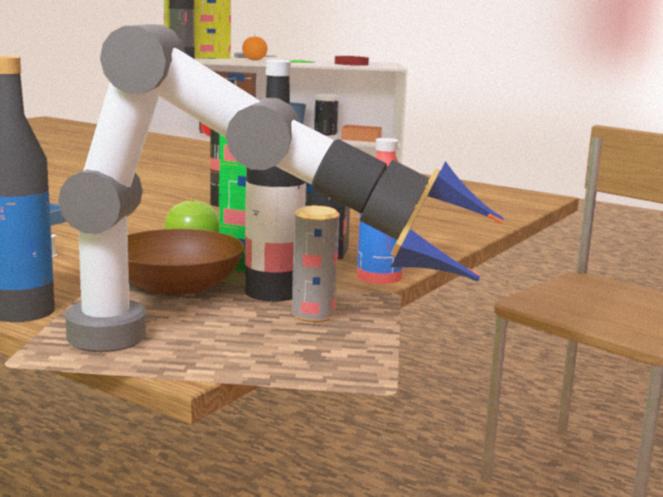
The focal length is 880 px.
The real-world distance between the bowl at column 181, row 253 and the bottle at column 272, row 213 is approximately 0.204 meters.
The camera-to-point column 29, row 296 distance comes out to 1.022 meters.
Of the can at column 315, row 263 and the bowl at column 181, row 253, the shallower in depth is the can.
